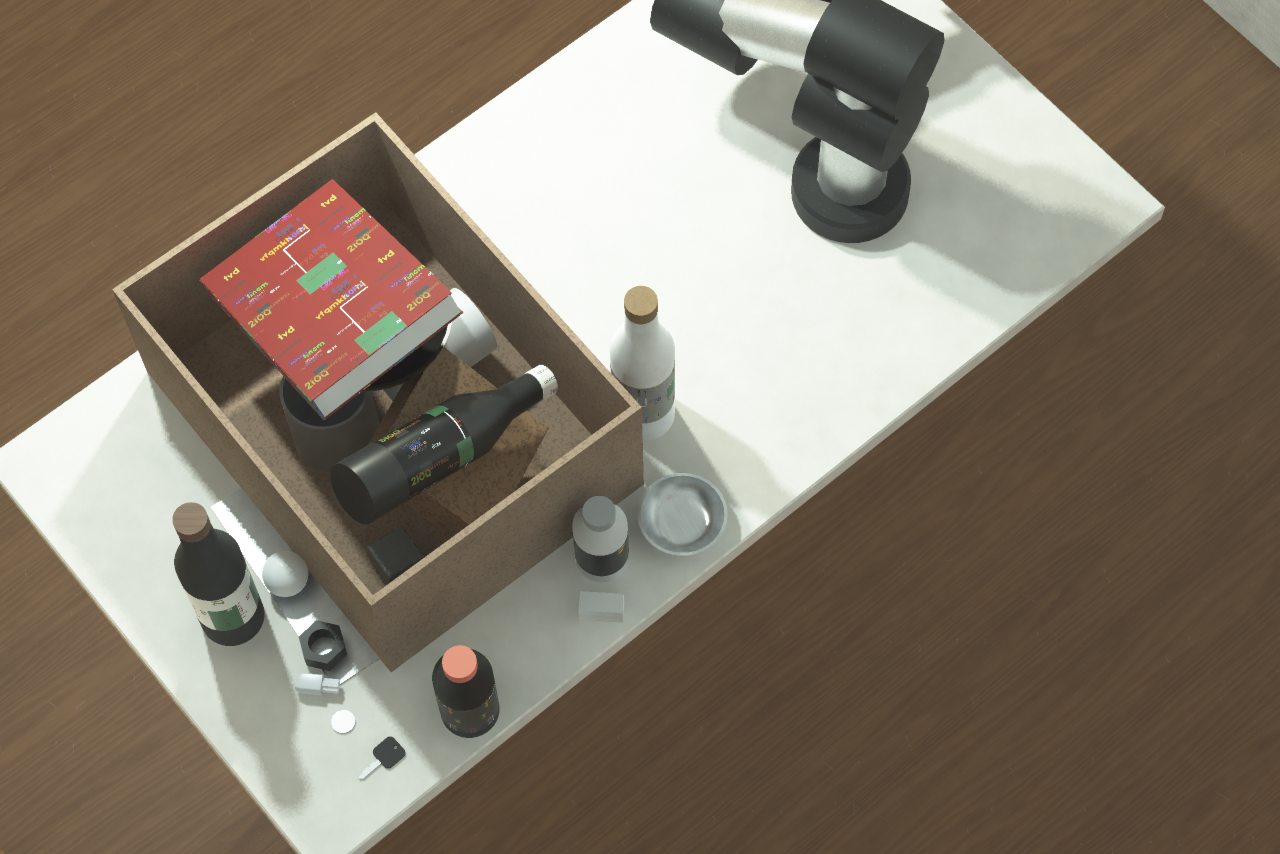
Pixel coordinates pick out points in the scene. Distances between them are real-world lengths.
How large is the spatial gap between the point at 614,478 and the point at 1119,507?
1109 millimetres

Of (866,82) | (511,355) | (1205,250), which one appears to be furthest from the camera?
(1205,250)

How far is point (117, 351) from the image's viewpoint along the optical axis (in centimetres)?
338.2

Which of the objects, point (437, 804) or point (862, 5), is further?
point (437, 804)

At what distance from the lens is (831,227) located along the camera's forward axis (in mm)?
2513

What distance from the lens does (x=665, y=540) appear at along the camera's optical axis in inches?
94.39

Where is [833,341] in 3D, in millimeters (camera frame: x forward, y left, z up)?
(2491, -189, 84)

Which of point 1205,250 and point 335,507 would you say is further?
point 1205,250

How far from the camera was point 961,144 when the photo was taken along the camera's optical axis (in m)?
2.585

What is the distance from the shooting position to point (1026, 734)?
123.62 inches

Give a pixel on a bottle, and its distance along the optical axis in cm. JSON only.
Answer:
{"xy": [433, 446], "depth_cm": 223.9}

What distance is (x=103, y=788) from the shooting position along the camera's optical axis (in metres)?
3.125

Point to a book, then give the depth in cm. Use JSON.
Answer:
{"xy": [330, 298], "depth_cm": 228.9}

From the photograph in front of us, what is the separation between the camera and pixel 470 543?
224.3cm

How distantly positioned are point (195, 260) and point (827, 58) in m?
0.616

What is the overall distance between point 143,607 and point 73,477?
155mm

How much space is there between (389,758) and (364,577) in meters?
0.179

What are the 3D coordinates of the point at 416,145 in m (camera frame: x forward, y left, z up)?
(3.512, 0.308, 0.388)

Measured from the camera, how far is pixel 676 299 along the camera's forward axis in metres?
2.513
